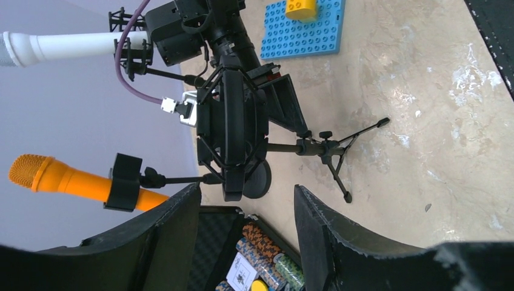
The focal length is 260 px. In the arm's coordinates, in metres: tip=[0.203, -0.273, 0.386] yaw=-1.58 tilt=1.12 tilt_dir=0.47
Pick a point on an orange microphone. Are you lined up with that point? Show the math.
Orange microphone: at (42, 174)
Spot straight below the gripper: (411, 177)
Error right in the picture ~ -0.326 m
Error up in the picture ~ 0.003 m
Picture right, in the arm's axes = (cos(yaw), sin(yaw)) = (cos(-1.58), sin(-1.58)) = (-0.009, -1.000)
Picture up, in the arm's axes = (-sin(yaw), cos(yaw)) = (1.000, -0.009)
Move = error right * picture right + error up * picture up = -0.326 * (-0.009, -1.000) + 0.003 * (1.000, -0.009) = (0.006, 0.326) m
Target = tip + move = (0.203, -0.273) + (0.006, 0.326) = (0.209, 0.053) m
Length of the move = sqrt(0.006**2 + 0.326**2) = 0.326 m
Lined up (within 0.02 m)? 0.326 >= 0.02, so no
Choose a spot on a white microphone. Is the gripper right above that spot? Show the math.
White microphone: at (27, 50)
Spot straight below the gripper: (411, 177)
Error right in the picture ~ -0.367 m
Error up in the picture ~ 0.174 m
Picture right, in the arm's axes = (cos(yaw), sin(yaw)) = (cos(-1.58), sin(-1.58)) = (-0.009, -1.000)
Picture up, in the arm's axes = (-sin(yaw), cos(yaw)) = (1.000, -0.009)
Move = error right * picture right + error up * picture up = -0.367 * (-0.009, -1.000) + 0.174 * (1.000, -0.009) = (0.177, 0.365) m
Target = tip + move = (0.203, -0.273) + (0.177, 0.365) = (0.380, 0.092) m
Length of the move = sqrt(0.177**2 + 0.365**2) = 0.406 m
Lined up (within 0.02 m)? 0.406 >= 0.02, so no
